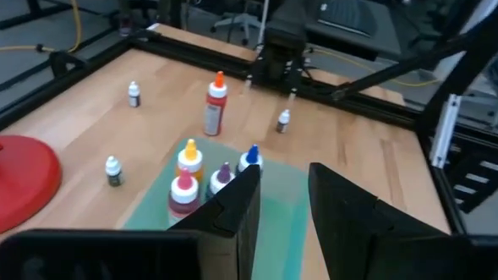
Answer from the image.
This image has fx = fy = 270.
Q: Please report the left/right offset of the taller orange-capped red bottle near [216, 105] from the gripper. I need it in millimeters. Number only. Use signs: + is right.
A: -72
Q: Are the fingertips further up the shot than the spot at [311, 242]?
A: yes
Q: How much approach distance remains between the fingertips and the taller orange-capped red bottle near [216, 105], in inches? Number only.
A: 13.5
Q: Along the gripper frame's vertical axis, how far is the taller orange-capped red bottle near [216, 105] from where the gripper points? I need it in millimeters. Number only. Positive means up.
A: -60
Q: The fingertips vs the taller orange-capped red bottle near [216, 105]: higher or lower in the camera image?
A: lower
